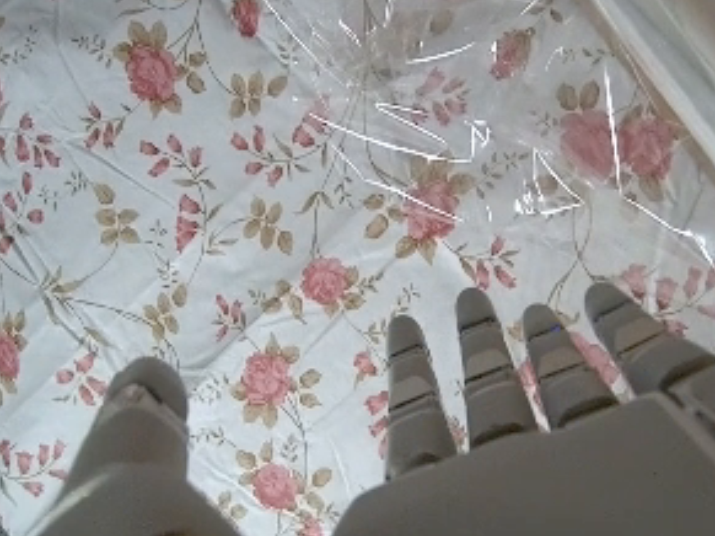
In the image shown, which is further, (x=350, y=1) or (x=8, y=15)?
(x=8, y=15)

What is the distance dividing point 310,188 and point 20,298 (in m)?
0.375

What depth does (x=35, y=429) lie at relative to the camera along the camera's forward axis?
692 mm

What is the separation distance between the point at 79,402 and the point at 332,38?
18.89 inches

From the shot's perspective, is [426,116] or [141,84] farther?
[141,84]

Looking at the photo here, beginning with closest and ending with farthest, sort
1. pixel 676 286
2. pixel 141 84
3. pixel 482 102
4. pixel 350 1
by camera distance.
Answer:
pixel 676 286
pixel 482 102
pixel 350 1
pixel 141 84

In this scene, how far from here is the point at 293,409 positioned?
1.916ft

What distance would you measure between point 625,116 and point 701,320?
0.593ft

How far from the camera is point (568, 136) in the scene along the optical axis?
488mm

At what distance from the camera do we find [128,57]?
24.73 inches

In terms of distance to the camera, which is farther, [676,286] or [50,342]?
[50,342]

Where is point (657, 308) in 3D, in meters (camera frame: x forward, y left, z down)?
(0.466, -0.272, 0.034)

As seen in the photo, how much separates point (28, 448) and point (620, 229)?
0.707 metres

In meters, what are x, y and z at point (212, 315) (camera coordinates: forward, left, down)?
(0.626, 0.156, 0.050)

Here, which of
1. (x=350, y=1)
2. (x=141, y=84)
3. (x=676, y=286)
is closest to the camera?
(x=676, y=286)

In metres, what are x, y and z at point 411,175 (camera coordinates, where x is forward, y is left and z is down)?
(0.537, -0.056, -0.082)

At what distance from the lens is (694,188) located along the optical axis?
45.4cm

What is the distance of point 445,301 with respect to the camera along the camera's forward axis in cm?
52.7

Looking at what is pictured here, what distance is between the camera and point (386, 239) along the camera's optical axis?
0.547 metres

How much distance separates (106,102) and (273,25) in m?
0.201

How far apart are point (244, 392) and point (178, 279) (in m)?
0.141

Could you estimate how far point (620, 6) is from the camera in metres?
0.246

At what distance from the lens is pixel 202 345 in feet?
2.060
